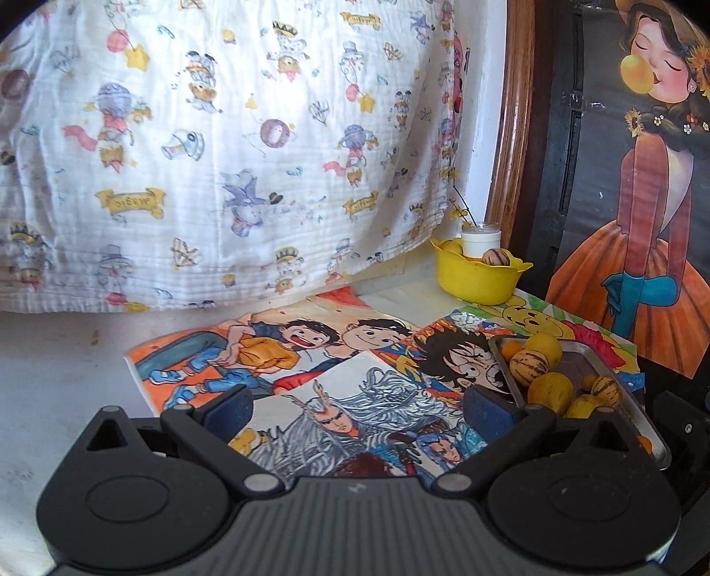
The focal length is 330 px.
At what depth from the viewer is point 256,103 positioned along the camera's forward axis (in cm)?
29.8

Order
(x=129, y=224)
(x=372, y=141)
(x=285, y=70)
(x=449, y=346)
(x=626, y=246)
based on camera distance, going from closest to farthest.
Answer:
(x=129, y=224) < (x=285, y=70) < (x=372, y=141) < (x=449, y=346) < (x=626, y=246)

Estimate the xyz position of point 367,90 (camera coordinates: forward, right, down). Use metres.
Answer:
(0.384, 0.012, -0.300)

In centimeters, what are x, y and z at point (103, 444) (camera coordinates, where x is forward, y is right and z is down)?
(6.5, -7.1, 3.8)

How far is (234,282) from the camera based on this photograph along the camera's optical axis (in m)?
0.365

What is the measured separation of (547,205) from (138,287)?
1.004m

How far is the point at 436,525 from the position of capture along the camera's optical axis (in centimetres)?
4.5

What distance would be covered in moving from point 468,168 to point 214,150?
25.87 inches

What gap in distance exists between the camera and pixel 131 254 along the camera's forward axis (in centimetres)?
27.1

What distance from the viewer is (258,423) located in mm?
264

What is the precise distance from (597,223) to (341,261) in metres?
0.772

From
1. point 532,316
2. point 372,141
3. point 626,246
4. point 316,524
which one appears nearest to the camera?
point 316,524

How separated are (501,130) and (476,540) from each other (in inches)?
33.42

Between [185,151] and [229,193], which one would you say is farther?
[229,193]

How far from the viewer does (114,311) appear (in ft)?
0.931

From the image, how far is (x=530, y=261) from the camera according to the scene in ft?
2.979

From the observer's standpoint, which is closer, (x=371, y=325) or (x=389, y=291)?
(x=371, y=325)

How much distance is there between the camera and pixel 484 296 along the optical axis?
0.617 meters

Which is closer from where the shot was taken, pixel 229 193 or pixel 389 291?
pixel 229 193

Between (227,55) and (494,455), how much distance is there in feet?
1.305

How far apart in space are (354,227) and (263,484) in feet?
1.449

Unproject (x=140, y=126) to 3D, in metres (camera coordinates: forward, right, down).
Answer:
(0.227, -0.207, -0.172)

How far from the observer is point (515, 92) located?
607 millimetres
